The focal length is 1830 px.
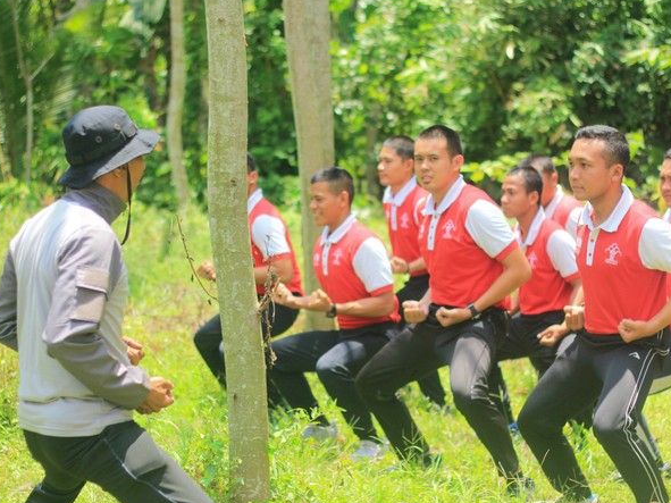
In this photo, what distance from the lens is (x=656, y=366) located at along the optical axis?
1007cm

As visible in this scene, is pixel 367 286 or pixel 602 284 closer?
pixel 602 284

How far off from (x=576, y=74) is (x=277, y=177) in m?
9.73

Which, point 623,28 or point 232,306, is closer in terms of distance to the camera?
point 232,306

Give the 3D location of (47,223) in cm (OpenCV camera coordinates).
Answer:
(-114, -11, 728)

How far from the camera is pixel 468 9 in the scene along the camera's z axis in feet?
85.1

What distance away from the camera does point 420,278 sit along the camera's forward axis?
50.2ft

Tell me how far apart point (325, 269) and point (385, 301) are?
79cm

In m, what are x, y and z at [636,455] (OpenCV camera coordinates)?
(1.56, 1.06, 9.52)

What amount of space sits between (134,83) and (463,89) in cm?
1117

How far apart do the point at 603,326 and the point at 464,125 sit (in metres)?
16.3

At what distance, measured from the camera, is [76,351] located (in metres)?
6.80

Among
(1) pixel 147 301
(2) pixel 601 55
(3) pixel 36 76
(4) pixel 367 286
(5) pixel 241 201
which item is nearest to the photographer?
(5) pixel 241 201

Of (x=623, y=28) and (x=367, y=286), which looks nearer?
(x=367, y=286)

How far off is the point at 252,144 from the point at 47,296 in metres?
27.1

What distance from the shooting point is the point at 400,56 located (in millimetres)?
30947

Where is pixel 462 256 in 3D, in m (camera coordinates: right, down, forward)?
(0.82, 0.03, 11.85)

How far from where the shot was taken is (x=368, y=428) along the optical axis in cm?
1291

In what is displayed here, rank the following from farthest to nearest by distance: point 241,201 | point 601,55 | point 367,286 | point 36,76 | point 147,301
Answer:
point 36,76 → point 601,55 → point 147,301 → point 367,286 → point 241,201

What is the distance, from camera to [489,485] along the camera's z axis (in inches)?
442

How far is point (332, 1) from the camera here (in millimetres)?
34930

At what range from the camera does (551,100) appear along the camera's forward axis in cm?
2367

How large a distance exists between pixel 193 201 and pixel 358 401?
19.4 metres
